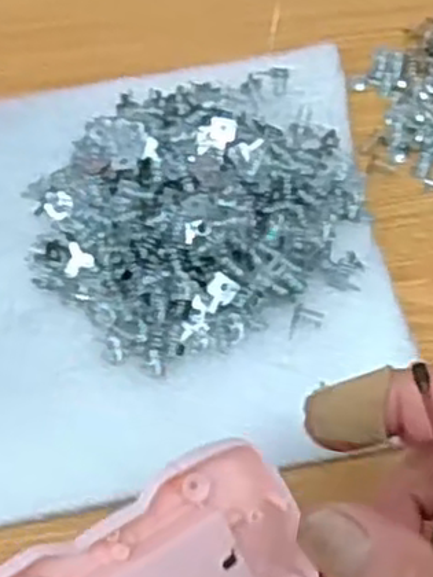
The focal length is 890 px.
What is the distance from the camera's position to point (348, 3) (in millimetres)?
427

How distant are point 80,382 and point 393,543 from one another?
167mm

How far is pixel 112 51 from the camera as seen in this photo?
428mm

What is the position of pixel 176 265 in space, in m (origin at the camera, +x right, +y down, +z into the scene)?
(-0.015, -0.008, 0.333)

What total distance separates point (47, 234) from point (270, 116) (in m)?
0.107

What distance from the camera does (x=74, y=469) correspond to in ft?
1.067

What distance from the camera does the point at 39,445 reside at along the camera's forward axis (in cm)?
32.9

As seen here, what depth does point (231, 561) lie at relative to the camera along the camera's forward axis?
0.745 ft

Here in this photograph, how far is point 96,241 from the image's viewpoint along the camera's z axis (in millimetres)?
347

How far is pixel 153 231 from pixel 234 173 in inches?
1.51

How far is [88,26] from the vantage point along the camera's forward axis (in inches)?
17.05

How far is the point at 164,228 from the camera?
33.7 cm

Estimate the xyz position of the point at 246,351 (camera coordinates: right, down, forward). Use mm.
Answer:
(12, 24, 336)

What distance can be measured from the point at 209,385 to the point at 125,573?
0.119m

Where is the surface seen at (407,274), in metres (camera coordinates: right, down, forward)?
(0.077, -0.006, 0.355)

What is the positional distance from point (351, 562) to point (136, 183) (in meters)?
0.191

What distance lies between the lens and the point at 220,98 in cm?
38.4
